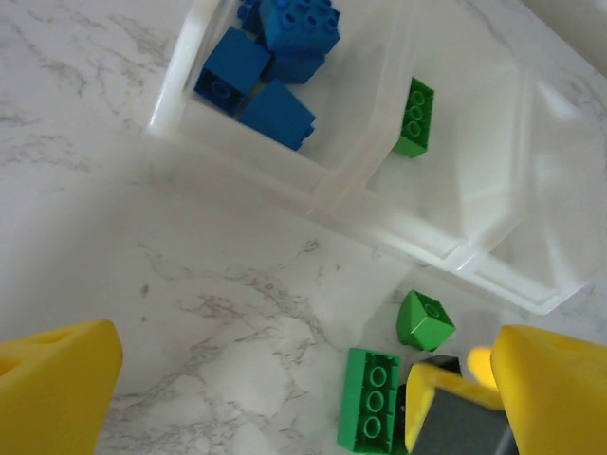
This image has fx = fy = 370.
Measure how much further back the point at (481, 95) is relative to the point at (38, 40). Give it in centimeters.
Answer: 10.6
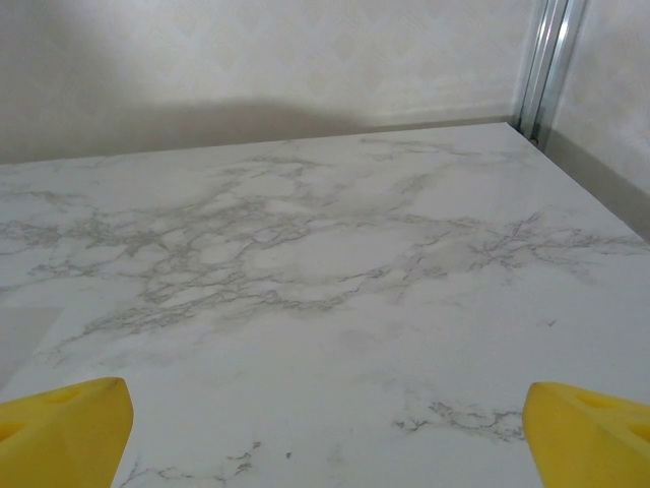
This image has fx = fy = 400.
Measure how much further back the point at (469, 192) is relative to the point at (418, 435). Give it in centimeters.
Answer: 16.2
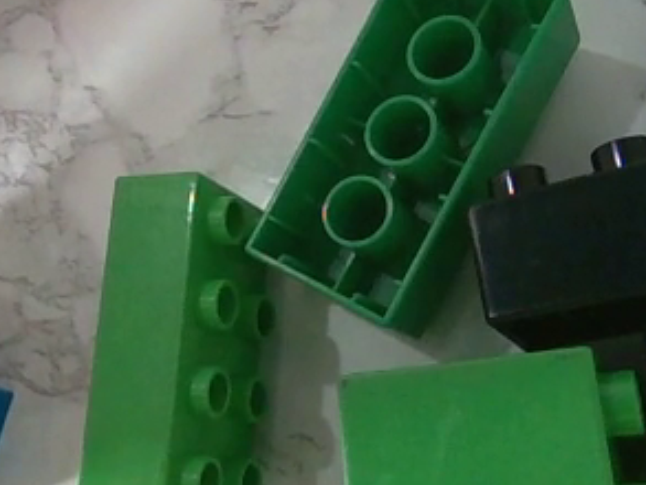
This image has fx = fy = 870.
Measure how much further back the point at (468, 93) is relative to the point at (530, 433). Give it in centimeters.
Answer: 2.9
